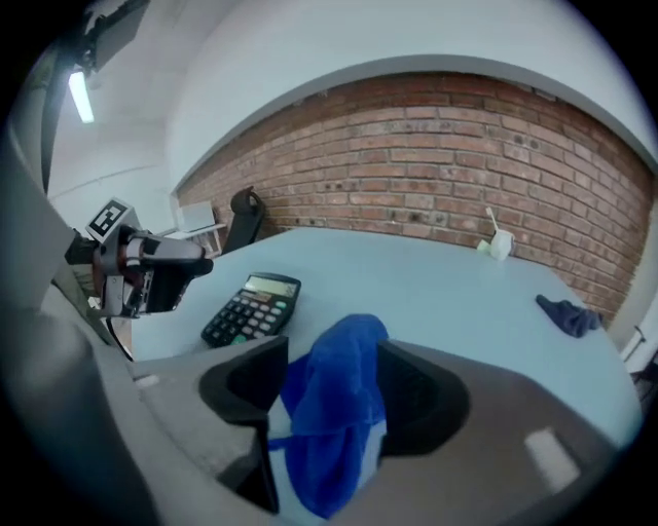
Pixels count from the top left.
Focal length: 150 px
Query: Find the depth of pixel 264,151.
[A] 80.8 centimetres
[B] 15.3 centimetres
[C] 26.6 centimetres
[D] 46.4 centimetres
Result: A
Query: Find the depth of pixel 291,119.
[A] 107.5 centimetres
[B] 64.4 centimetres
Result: B
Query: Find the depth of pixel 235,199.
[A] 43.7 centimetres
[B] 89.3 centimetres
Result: B
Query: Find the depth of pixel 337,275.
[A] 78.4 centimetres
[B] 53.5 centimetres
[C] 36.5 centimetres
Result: C
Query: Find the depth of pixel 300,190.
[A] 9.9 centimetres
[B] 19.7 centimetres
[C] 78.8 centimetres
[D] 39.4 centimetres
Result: C
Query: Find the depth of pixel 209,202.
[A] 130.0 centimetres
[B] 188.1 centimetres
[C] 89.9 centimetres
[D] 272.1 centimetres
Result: A
